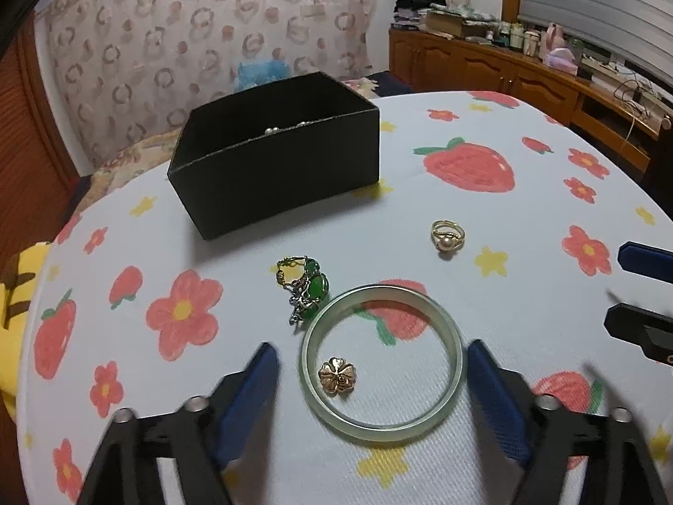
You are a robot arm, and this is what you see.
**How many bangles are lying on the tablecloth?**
Just one.

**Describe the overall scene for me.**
A few pieces of jewelry and a box are laid out on a table covered with a white cloth printed with strawberries, flowers and stars. Dark gripper fingers reach in from the bottom of the view. Behind the table are a patterned backdrop and wooden furniture with assorted items on top.

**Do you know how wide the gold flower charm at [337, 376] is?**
approximately 1.6 centimetres

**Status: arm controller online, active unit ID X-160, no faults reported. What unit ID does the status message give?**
X-160

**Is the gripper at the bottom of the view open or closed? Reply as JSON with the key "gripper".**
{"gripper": "open"}

